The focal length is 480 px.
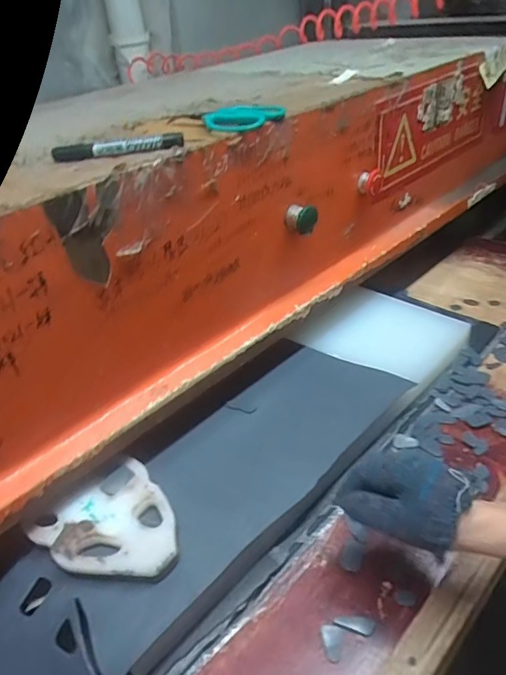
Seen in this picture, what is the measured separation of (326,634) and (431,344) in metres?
0.443

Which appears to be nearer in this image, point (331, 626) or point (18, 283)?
point (18, 283)

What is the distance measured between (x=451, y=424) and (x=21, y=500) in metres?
0.497

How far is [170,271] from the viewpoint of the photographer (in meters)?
0.497

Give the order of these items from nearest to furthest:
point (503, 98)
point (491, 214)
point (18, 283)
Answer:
point (18, 283)
point (503, 98)
point (491, 214)

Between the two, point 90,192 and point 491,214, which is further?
point 491,214

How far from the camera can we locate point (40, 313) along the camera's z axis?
414 mm

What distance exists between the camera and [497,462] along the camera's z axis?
56.6cm

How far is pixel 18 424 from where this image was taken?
0.436m

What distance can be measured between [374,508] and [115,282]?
30.5 centimetres

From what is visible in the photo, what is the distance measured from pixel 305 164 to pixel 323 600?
0.472 meters

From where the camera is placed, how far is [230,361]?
575 mm

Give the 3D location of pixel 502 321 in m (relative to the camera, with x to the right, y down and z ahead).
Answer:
(0.402, -0.026, 0.781)

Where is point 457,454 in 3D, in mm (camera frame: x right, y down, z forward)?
(244, 141, 580)

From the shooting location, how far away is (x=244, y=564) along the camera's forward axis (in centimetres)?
47.9

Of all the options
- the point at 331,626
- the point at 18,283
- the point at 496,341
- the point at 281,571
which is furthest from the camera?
the point at 496,341

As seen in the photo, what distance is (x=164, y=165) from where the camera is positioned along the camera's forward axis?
44.5cm

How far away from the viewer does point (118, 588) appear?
43.7 cm

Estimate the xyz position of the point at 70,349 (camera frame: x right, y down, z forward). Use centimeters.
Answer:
(-16.9, 1.1, 44.9)

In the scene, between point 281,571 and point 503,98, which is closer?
point 281,571

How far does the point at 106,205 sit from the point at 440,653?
0.468m

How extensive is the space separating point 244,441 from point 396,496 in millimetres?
217

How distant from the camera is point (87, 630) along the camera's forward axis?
409mm
